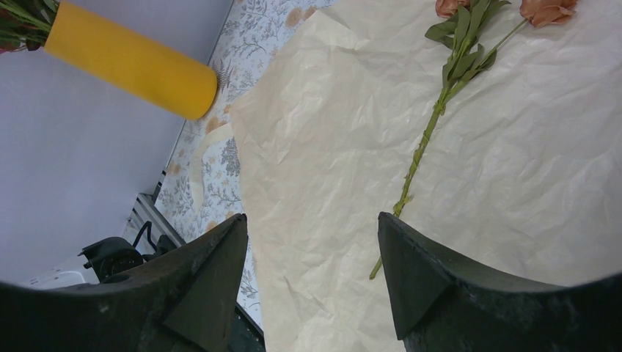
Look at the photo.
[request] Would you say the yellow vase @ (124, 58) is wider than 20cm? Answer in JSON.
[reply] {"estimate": false}
